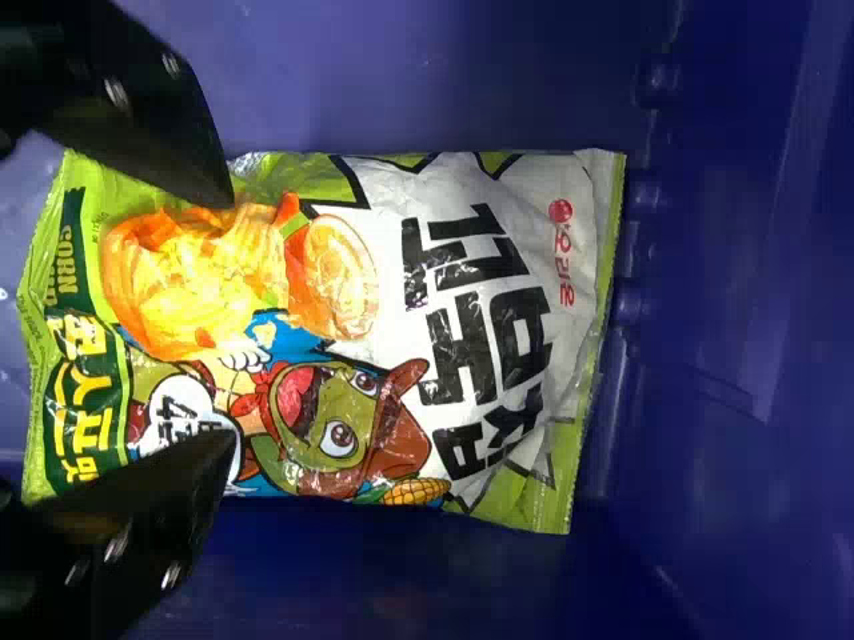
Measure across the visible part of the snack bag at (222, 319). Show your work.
Physical size ≈ 23.2 cm
Edge pixels: (19, 307), (599, 343)
Apparent size = √((599 − 19)² + (343 − 307)²) = 581 px
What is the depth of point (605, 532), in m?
0.242
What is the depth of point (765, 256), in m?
0.173
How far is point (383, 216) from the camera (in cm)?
19.0
